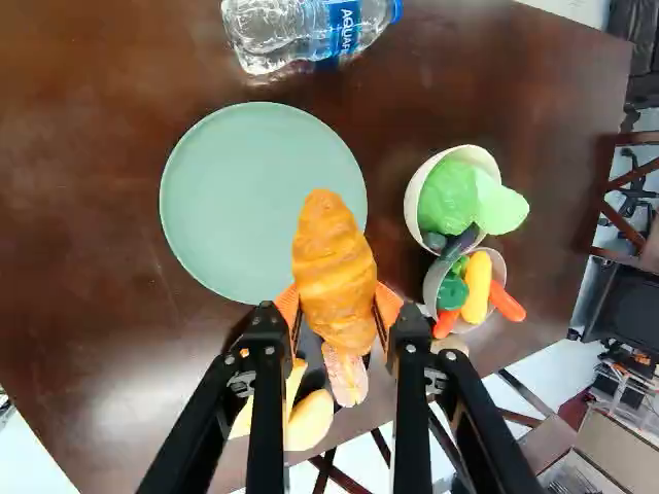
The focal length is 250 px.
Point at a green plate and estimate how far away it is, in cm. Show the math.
Position in the image: (241, 172)
Edges: (176, 255), (336, 133)
Apparent span = √((336 − 176)² + (255 − 133)²) = 201 px
Real span ≈ 24.3 cm
Depth = focal length × real span / apparent span = 250 × 24.3 / 201 = 30.2 cm
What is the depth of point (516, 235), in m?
0.525
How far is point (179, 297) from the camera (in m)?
0.316
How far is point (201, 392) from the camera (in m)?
0.106
